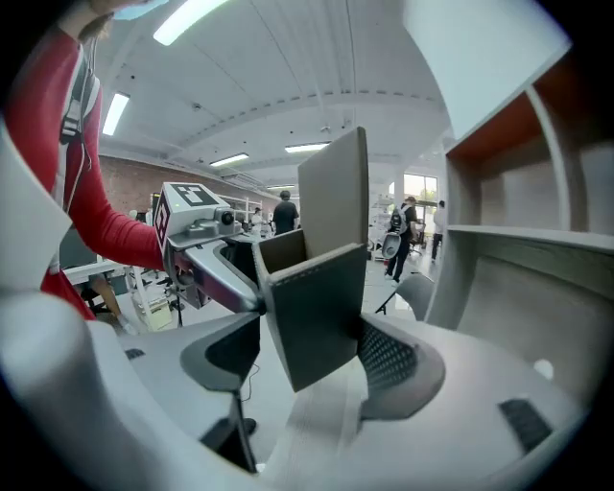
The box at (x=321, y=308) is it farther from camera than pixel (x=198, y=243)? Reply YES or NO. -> NO.
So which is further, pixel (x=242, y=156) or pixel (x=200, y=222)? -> Pixel (x=242, y=156).
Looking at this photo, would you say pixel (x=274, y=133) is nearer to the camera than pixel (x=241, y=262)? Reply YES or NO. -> NO.
